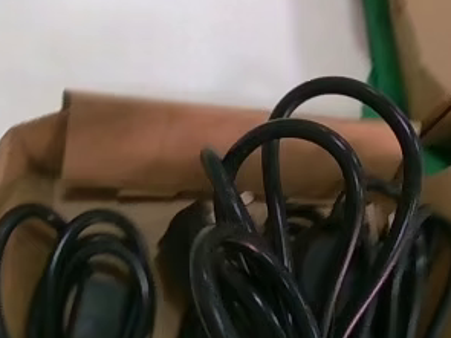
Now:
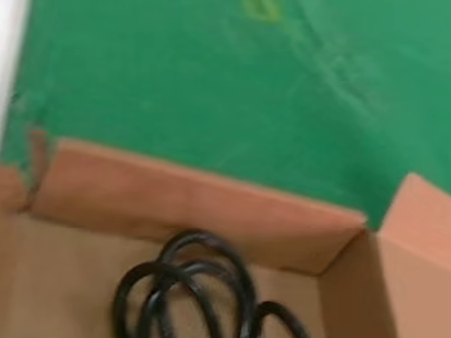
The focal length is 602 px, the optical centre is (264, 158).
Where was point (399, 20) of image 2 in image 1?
out of view
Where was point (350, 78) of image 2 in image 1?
out of view
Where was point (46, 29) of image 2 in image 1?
out of view
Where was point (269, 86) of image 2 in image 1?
out of view
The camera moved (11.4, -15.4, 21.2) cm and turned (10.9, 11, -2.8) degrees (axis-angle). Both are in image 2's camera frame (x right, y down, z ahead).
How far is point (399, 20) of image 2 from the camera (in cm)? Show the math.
In image 1: out of view, so can't triangulate
Depth by eye ≈ 60.5 cm
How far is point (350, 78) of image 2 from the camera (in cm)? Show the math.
In image 1: out of view, so can't triangulate
Depth by eye ≈ 50.1 cm
